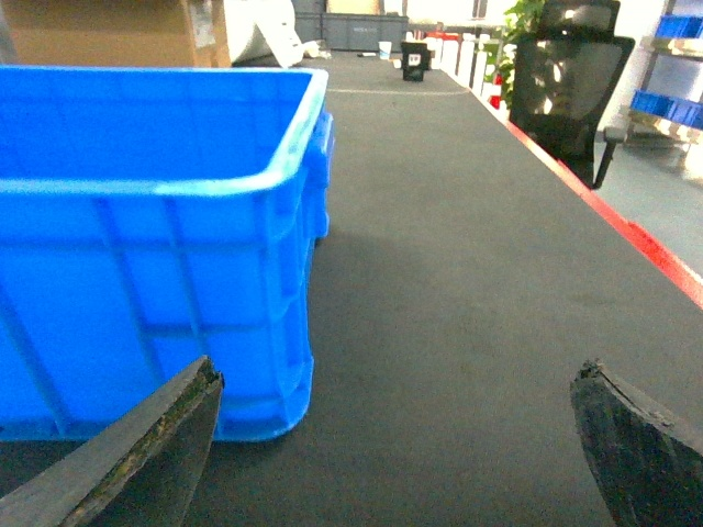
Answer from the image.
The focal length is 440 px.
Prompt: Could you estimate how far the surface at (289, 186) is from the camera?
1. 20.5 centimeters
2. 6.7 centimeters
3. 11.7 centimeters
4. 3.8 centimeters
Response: 1.

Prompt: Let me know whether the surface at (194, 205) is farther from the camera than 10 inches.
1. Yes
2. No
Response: 2.

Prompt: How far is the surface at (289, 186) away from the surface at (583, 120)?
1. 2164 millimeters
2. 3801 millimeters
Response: 1.

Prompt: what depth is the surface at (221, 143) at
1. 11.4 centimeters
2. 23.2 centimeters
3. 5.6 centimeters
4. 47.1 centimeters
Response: 4.

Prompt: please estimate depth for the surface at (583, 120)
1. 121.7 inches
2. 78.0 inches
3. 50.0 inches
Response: 2.

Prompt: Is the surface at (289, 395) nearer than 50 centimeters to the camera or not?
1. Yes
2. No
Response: 1.

